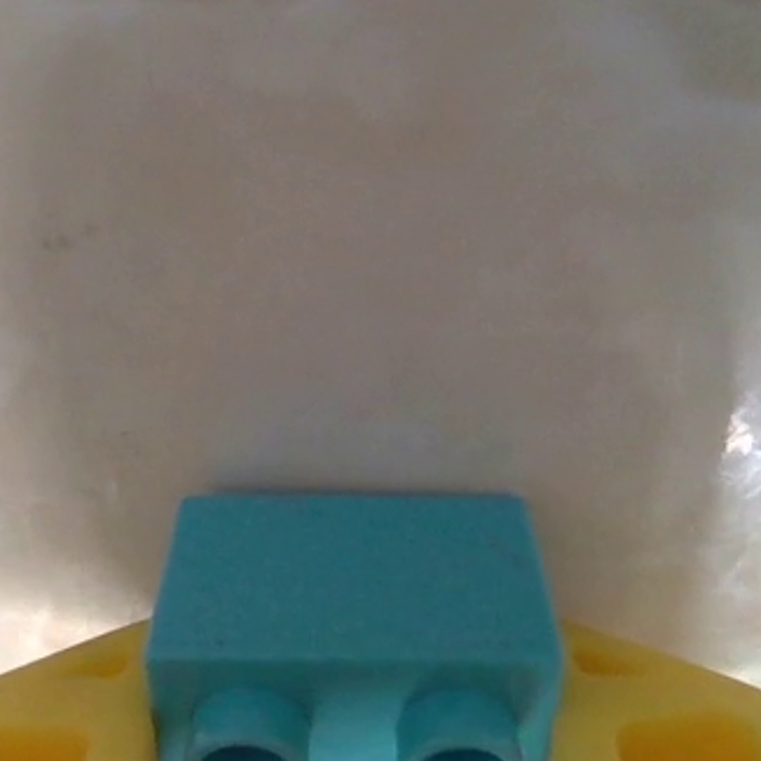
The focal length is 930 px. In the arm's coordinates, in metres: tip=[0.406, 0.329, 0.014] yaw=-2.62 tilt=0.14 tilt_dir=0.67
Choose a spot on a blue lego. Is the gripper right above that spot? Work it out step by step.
Blue lego: pixel (357, 661)
Where the gripper would land: (334, 669)
Error right in the image ≈ 0.004 m
Error up in the image ≈ 0.021 m
Image right, in the arm's axes = (cos(yaw), sin(yaw)) = (cos(-2.62), sin(-2.62)) = (-0.867, -0.498)
Image up, in the arm's axes = (-sin(yaw), cos(yaw)) = (0.498, -0.867)
Move = error right × image right + error up × image up = 0.004 × (-0.867, -0.498) + 0.021 × (0.498, -0.867) = (0.007, -0.020) m
New position = tip + move = (0.406, 0.329) + (0.007, -0.020) = (0.413, 0.309) m
Distance to move = √(0.007² + (-0.020)²) = 0.021 m
Lined up (within 0.02 m)? 0.021 ≥ 0.02, so no
